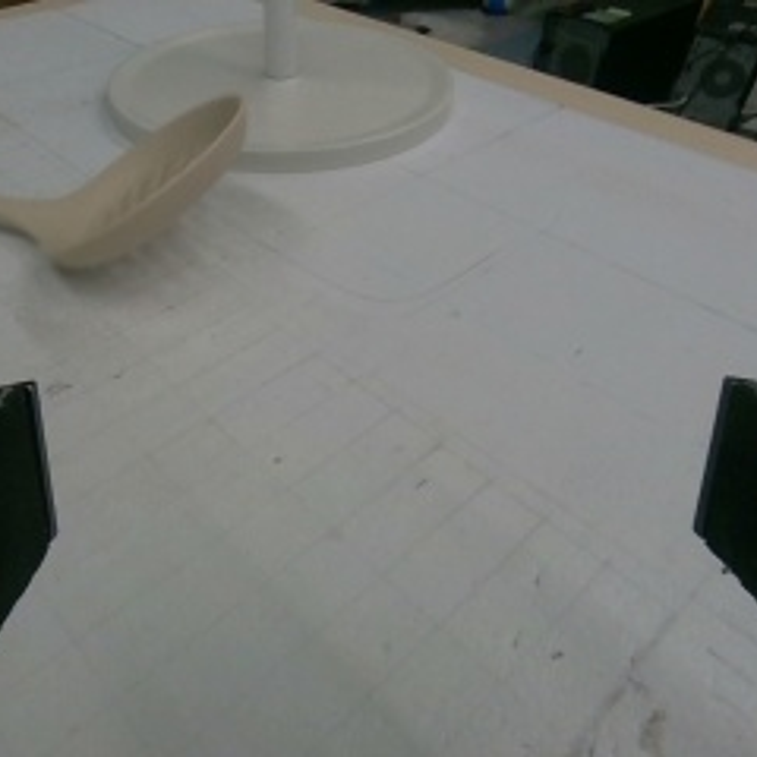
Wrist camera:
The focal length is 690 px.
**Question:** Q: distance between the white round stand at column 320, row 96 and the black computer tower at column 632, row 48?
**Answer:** ~136.3 cm

